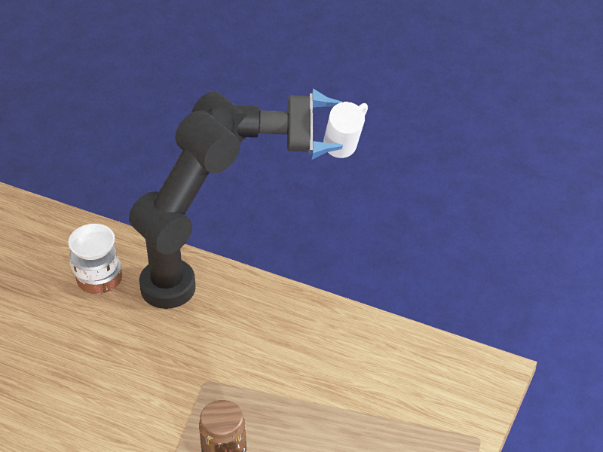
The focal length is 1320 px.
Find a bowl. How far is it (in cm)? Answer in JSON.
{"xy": [91, 241], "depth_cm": 241.6}
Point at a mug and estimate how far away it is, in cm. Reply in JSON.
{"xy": [345, 127], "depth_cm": 244.1}
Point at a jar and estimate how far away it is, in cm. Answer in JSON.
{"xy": [222, 428], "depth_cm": 202.2}
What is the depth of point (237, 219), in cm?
373.7
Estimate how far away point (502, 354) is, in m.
2.318
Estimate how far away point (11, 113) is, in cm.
407.2
